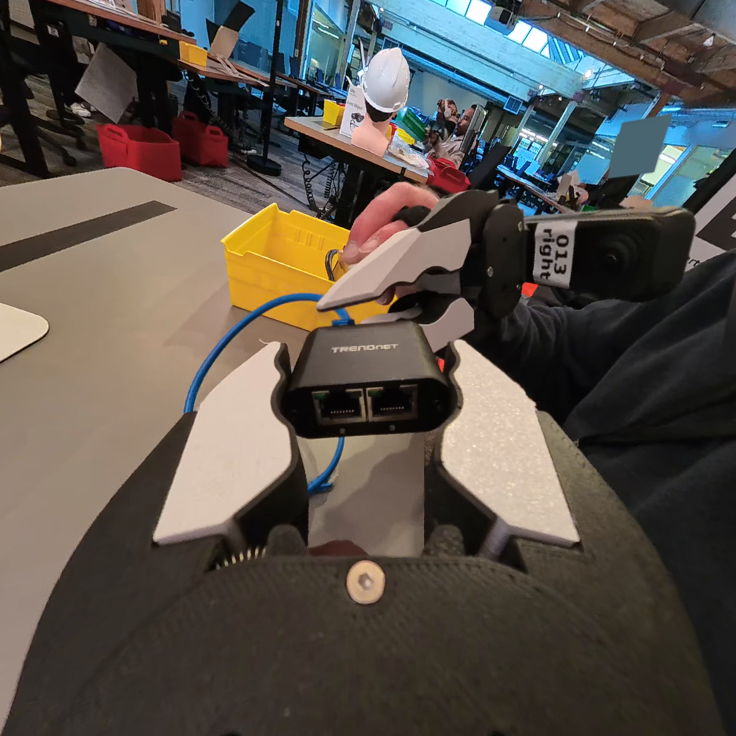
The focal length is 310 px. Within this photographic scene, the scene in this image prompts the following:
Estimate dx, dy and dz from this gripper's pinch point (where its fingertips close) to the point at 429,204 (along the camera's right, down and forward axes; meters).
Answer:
(0.040, -0.098, 0.061)

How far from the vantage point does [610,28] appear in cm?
462.8

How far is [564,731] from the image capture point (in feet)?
0.12

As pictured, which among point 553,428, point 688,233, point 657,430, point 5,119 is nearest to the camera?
point 553,428

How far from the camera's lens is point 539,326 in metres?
0.38

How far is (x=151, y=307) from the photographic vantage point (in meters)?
0.42

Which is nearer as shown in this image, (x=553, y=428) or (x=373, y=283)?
(x=553, y=428)

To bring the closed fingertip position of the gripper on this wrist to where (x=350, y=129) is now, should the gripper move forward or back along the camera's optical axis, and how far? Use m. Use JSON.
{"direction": "forward", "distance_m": 1.574}

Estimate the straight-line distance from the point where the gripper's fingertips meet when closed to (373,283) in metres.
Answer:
0.03

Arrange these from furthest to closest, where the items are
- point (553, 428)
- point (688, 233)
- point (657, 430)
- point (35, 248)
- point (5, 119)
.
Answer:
point (5, 119) > point (35, 248) > point (657, 430) > point (688, 233) > point (553, 428)

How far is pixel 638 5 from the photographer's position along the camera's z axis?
4187 mm

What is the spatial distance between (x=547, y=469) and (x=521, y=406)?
2.2 centimetres

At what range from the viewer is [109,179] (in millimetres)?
649

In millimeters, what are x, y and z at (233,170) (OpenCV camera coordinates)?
(-1362, -1997, 3121)

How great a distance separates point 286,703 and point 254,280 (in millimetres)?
457

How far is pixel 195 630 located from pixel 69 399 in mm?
367

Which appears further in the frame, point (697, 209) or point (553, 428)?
point (697, 209)

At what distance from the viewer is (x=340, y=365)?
10.5 centimetres

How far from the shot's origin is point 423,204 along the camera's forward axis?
201mm

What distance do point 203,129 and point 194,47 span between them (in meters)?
0.53

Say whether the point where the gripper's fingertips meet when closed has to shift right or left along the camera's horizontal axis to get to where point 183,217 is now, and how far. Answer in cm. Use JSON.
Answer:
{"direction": "left", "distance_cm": 37.7}

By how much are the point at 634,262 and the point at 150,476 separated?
0.714 ft

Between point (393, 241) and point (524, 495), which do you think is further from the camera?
point (393, 241)

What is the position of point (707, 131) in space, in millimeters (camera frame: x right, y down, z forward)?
(5063, -3525, 4606)

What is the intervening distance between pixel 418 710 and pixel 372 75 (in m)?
1.88

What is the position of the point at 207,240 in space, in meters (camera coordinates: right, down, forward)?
(-0.310, -0.245, 0.594)

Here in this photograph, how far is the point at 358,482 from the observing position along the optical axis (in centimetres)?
33.3
